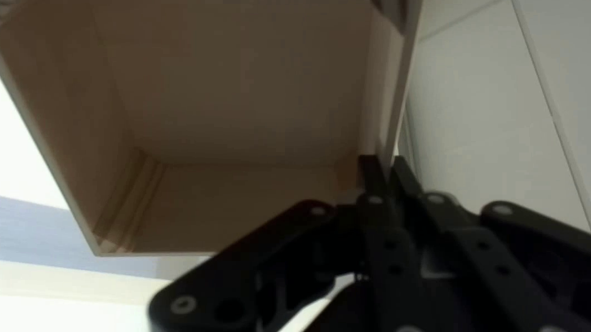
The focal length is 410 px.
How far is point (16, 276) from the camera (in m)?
0.655
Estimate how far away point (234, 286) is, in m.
0.089
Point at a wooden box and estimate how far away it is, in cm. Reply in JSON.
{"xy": [200, 52], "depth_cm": 19.8}
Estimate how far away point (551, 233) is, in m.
0.108
